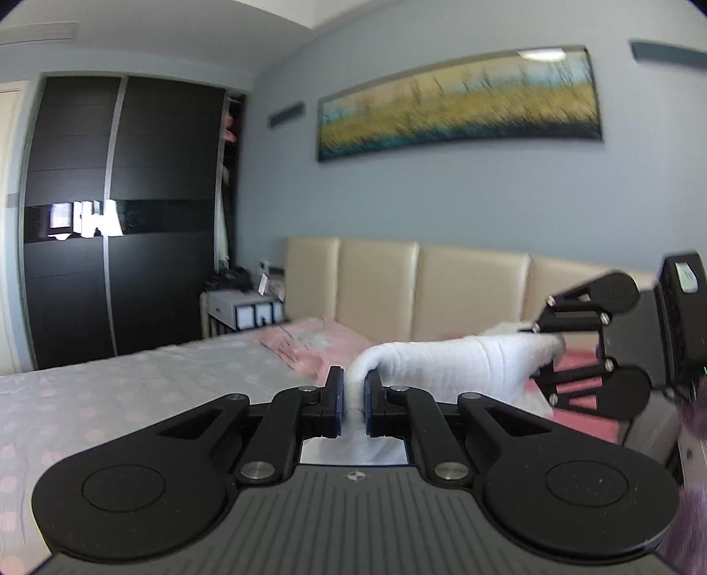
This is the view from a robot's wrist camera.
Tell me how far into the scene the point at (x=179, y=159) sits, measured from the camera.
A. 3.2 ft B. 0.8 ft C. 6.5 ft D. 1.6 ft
C.
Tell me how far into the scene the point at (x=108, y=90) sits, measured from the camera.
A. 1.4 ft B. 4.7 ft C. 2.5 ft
B.
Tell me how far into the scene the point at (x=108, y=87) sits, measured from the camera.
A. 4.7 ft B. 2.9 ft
A.
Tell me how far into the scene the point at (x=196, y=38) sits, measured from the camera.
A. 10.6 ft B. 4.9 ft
B.
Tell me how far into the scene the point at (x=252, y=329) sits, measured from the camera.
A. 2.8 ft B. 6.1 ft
B.
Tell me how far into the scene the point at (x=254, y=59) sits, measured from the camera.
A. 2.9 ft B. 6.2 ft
B.
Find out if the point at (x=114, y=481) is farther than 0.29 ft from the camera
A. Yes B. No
B.
